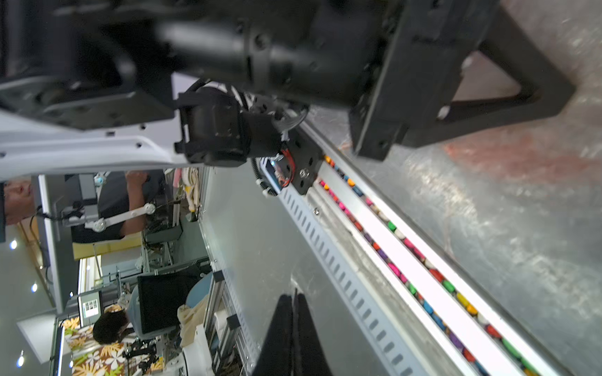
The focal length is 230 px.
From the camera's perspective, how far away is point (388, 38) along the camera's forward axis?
0.303ft

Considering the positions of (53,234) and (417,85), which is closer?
(417,85)

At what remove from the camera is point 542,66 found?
0.10 meters

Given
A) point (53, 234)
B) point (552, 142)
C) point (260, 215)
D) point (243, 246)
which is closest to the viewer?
point (552, 142)

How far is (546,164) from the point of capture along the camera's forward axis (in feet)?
0.47

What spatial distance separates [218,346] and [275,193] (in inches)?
20.00

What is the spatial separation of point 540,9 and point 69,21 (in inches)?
9.03

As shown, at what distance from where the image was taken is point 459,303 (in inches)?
7.52

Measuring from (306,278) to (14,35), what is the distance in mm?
332

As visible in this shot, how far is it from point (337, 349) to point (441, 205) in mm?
216

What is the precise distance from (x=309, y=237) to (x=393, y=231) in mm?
123

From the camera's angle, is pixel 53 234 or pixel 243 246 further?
pixel 53 234

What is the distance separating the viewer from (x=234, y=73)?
0.11 meters

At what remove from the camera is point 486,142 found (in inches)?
6.42

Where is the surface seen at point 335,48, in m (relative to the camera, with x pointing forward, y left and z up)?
(0.096, -0.014, 0.054)

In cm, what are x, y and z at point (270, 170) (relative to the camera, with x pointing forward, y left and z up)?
(37.6, 5.1, 2.7)

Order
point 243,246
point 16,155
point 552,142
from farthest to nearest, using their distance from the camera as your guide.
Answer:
point 243,246 > point 16,155 > point 552,142

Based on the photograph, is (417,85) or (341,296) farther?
(341,296)

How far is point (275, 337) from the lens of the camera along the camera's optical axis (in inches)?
2.84

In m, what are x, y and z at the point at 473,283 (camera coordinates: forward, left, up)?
(0.179, -0.123, -0.063)

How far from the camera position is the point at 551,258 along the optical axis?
0.482 ft

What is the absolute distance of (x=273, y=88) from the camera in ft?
0.35

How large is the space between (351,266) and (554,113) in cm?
20.0
